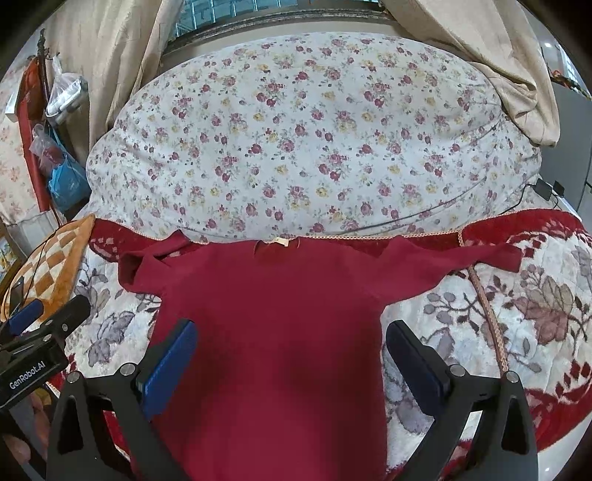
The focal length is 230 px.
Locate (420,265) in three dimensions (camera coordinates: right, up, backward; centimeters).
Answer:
(23.7, -2.0, -37.4)

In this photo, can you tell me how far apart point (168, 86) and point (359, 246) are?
70.6 centimetres

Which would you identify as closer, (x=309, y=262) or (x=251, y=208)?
(x=309, y=262)

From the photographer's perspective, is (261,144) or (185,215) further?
(185,215)

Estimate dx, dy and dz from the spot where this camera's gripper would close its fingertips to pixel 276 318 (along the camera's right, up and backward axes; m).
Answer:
(-0.023, -0.056, -0.189)

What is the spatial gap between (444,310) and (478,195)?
13.74 inches

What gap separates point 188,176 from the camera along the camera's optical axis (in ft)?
1.78

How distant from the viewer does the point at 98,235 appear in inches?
19.15

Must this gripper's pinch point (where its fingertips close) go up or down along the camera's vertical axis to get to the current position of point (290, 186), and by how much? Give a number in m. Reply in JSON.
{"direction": "up", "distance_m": 0.189}

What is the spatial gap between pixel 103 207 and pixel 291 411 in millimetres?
887

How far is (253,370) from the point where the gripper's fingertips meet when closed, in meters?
0.17

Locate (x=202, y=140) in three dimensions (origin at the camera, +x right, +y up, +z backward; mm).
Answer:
(-238, 300, -511)

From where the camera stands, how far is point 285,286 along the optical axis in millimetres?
376

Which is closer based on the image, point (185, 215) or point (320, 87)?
point (320, 87)

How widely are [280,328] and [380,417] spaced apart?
180 millimetres

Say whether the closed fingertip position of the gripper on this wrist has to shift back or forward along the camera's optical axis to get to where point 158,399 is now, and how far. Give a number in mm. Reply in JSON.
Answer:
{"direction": "back", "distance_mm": 65}

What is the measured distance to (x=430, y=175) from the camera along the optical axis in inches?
17.43

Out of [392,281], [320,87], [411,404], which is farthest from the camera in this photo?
[320,87]

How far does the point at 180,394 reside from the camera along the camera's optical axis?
22.8 centimetres

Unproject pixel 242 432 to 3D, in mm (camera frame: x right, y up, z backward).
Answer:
(-56, -200, -192)

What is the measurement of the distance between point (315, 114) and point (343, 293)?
0.40m

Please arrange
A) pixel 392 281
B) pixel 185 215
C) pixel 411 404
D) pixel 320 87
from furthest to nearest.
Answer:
pixel 185 215
pixel 320 87
pixel 392 281
pixel 411 404

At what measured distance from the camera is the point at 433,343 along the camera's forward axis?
253mm

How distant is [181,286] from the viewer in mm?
387

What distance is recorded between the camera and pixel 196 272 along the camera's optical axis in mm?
425

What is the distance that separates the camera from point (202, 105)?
47.3 centimetres

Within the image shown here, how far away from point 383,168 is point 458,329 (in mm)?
371
